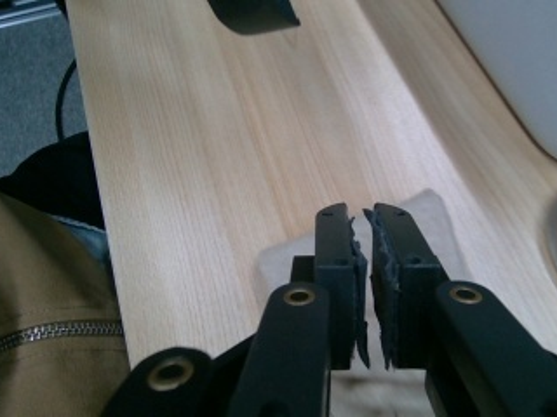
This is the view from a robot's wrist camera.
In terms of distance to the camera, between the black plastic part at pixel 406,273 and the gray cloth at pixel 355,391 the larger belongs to the gray cloth.
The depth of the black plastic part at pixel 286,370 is 53 mm.
